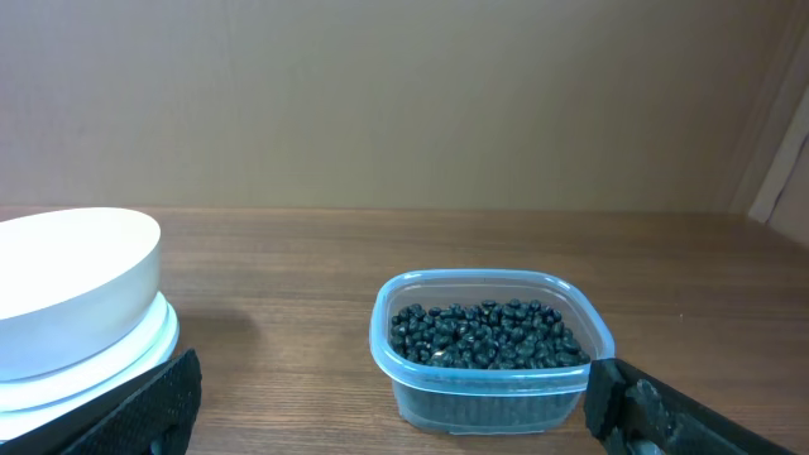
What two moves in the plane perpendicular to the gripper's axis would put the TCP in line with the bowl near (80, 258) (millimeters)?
left 295 mm, then down 109 mm
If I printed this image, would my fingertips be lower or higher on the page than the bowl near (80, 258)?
lower
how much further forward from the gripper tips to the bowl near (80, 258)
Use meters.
~0.252 m
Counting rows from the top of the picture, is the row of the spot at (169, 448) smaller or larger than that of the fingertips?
larger
